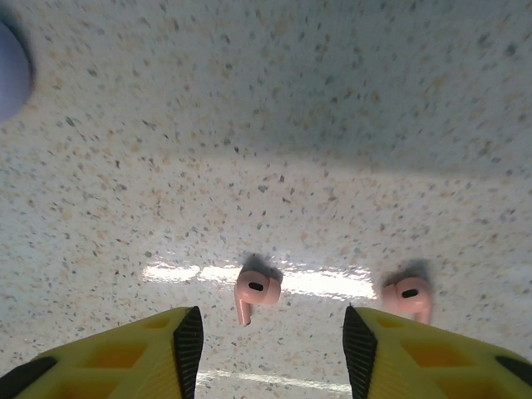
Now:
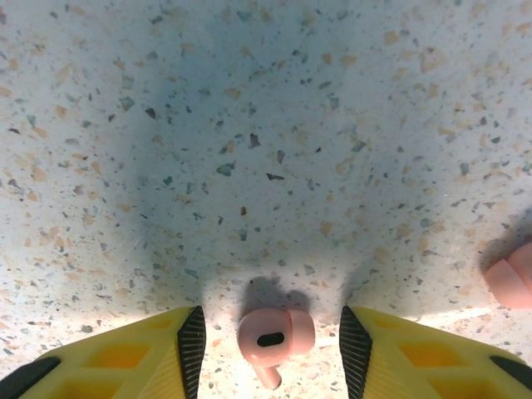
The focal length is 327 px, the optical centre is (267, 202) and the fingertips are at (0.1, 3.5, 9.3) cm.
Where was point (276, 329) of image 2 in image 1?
[260, 283]
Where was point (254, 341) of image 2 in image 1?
[247, 283]
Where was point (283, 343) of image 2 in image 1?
[262, 292]
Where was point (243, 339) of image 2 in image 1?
[240, 282]
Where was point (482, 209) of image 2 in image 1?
[388, 252]
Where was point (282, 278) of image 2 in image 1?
[271, 258]
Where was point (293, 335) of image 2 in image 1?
[267, 289]
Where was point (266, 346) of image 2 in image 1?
[252, 288]
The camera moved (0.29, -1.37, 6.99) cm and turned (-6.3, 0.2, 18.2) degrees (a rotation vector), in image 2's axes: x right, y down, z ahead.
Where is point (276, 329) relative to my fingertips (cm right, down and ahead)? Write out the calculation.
In image 1: (260, 283)
Lens distortion: small
Without the rotation = (260, 283) rotated by (6.3, -0.2, -18.2) degrees = (279, 245)
Parallax in y = 245 − 329 = -84 px
Pixels from centre = 245 − 202 = 43 px
Depth = (focal length × move down − pixels from centre × move ahead) / parallax = (327 × (-1.37) − 43 × 6.99) / (-84) = (-447.99 − 300.57) / (-84) = -748.56 / (-84) = 8.9 cm
Right of the camera = (x − centre x) × depth / focal length = (276 − 267) × 8.9 / 327 = 0.2 cm
Down from the camera = (y − centre y) × depth / focal length = (329 − 202) × 8.9 / 327 = 3.5 cm
Offset = (right, down, depth) − fingertips = (0.2, 3.5, 8.9) − (0.1, 3.5, 9.3) = (0.1, 0.0, -0.4) cm
Between the fingers? yes
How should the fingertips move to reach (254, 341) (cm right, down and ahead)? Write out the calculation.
In image 1: (247, 283)
Lens distortion: small
Without the rotation = (247, 283) rotated by (6.3, -0.2, -18.2) degrees = (266, 249)
Parallax in y = 249 − 341 = -92 px
Pixels from centre = 249 − 202 = 47 px
Depth = (focal length × move down − pixels from centre × move ahead) / parallax = (327 × (-1.37) − 47 × 6.99) / (-92) = (-447.99 − 328.53) / (-92) = -776.52 / (-92) = 8.4 cm
Right of the camera = (x − centre x) × depth / focal length = (254 − 267) × 8.4 / 327 = -0.3 cm
Down from the camera = (y − centre y) × depth / focal length = (341 − 202) × 8.4 / 327 = 3.6 cm
Offset = (right, down, depth) − fingertips = (-0.3, 3.6, 8.4) − (0.1, 3.5, 9.3) = (-0.4, 0.1, -0.9) cm
Between the fingers? yes
